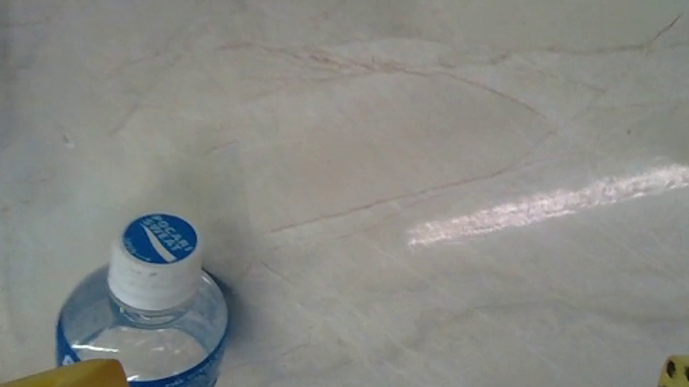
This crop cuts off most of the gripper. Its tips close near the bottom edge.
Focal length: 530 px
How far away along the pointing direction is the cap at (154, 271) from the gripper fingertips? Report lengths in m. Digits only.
0.077
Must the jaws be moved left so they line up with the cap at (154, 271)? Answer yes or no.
yes
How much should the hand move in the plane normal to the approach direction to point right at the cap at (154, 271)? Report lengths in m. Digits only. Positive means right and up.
-0.078, -0.031
